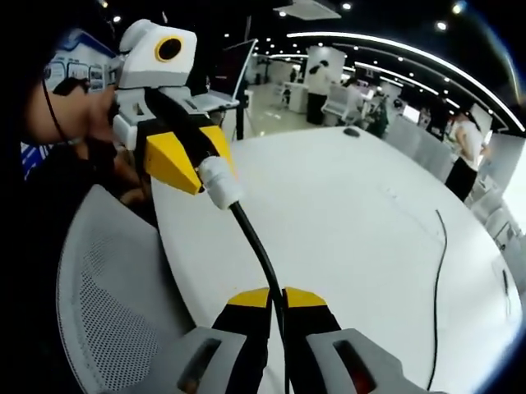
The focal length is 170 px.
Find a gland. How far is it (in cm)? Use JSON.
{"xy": [218, 183], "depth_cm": 9.7}
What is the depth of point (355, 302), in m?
0.224
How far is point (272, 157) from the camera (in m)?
0.534
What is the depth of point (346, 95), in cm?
222.9
